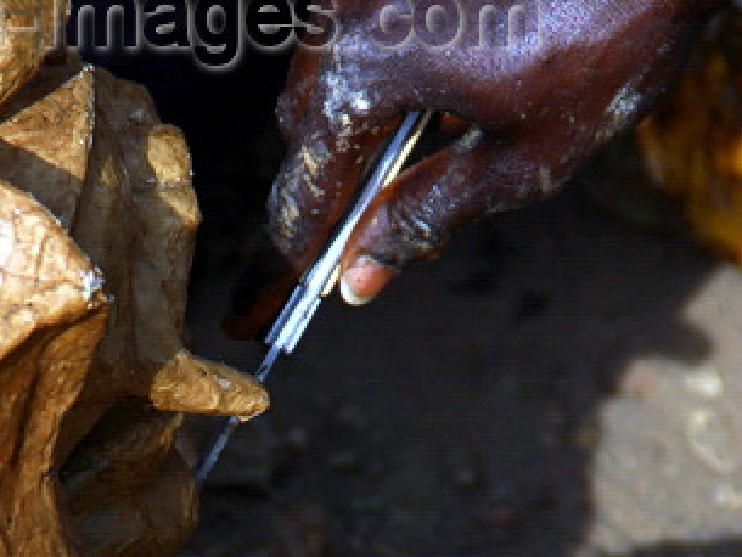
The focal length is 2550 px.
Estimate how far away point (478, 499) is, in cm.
93.3
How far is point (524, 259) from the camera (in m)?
1.010
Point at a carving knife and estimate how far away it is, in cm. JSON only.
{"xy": [322, 268], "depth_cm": 70.1}
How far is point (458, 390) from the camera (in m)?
0.969
